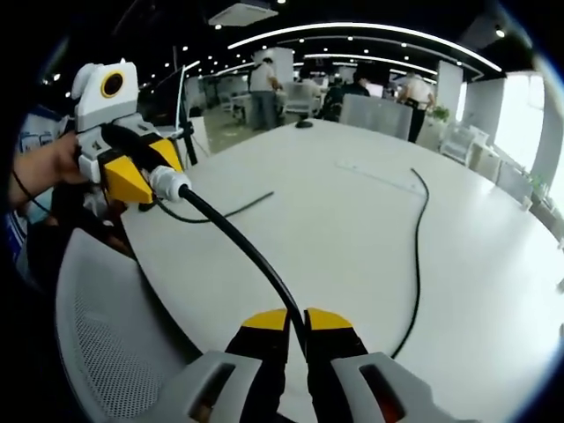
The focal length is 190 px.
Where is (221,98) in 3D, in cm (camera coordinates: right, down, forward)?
(-201.9, -354.5, 434.3)

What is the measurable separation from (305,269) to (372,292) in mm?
112

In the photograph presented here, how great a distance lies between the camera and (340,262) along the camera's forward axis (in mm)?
293

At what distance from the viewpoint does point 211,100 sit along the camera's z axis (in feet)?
14.28

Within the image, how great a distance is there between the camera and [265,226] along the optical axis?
36.1cm

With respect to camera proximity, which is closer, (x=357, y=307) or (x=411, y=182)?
(x=357, y=307)

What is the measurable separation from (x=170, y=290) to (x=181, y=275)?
0.112 ft

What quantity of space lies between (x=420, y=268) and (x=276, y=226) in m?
0.29

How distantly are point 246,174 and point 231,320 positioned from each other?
413 millimetres

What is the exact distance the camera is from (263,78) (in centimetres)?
259.9

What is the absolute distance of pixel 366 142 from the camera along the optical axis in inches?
30.02

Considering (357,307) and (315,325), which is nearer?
(315,325)

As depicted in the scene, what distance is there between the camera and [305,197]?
1.409 ft

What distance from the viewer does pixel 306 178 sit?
49.7cm

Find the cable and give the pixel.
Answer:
(242, 242)

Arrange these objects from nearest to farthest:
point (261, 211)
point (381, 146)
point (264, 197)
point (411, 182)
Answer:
point (261, 211) → point (264, 197) → point (411, 182) → point (381, 146)

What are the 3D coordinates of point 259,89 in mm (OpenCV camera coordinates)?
(-560, -2336, 2727)

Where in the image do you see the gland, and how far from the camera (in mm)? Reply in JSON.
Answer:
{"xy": [168, 183], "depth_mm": 92}

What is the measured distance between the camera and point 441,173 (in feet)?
1.87
